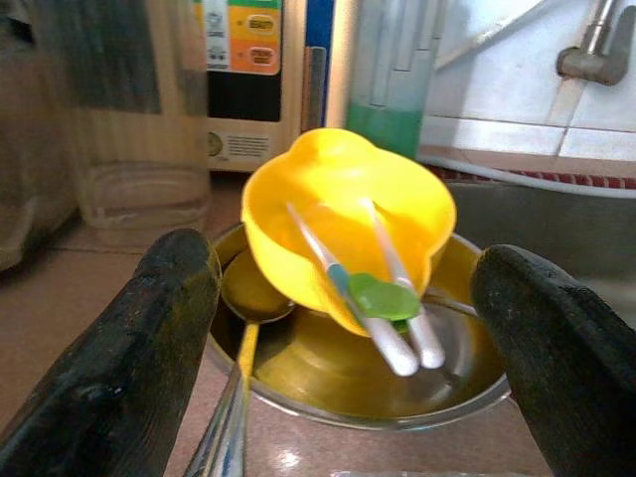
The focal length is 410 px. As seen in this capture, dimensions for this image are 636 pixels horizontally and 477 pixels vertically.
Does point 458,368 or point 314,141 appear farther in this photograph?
point 314,141

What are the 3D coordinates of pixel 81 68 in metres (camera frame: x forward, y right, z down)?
(0.218, -0.129, -0.093)

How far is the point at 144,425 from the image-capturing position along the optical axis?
0.207 ft

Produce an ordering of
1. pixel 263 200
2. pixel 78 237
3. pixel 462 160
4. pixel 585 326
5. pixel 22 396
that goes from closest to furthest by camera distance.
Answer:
pixel 585 326
pixel 22 396
pixel 263 200
pixel 78 237
pixel 462 160

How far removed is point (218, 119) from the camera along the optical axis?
30.1 centimetres

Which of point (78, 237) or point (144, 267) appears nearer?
point (144, 267)

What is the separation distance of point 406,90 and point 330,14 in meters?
0.073

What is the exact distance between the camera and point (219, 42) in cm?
27.2

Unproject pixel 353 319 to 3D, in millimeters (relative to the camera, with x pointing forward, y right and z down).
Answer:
(151, 12, 30)

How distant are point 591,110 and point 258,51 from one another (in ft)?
1.430

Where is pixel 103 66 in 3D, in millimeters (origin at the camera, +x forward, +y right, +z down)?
(223, -119, -96)

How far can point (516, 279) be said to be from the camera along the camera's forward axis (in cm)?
8.6

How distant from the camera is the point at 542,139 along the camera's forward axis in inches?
20.05

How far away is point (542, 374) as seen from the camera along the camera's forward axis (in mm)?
74

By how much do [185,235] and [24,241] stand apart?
7.30 inches

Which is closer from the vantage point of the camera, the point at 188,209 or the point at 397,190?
the point at 397,190

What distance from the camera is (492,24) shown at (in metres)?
0.434

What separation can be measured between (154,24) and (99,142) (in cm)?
7.6

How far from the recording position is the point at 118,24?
0.214m

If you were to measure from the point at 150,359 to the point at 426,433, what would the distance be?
0.456 feet

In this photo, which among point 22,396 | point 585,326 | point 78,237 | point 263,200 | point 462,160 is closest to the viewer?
point 585,326

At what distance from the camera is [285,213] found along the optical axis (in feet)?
0.804

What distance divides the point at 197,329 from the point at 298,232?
6.03 inches
